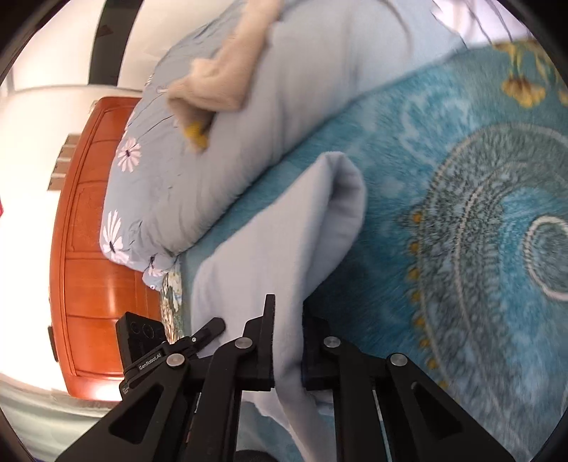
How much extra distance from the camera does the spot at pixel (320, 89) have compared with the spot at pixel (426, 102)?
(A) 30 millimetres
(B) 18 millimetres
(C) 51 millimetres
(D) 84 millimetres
C
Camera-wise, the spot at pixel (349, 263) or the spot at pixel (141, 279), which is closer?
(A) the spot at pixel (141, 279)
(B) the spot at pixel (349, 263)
B
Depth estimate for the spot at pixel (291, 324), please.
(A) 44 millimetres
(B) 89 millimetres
B
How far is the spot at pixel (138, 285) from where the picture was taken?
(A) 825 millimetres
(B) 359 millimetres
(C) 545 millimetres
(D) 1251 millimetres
A
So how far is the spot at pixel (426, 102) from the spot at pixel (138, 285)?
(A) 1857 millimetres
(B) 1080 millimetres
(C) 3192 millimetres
B
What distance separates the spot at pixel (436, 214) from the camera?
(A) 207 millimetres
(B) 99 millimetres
B
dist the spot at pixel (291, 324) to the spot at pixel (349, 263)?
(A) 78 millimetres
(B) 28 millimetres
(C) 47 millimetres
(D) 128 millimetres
A
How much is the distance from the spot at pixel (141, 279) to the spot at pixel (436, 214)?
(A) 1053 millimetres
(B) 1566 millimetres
A
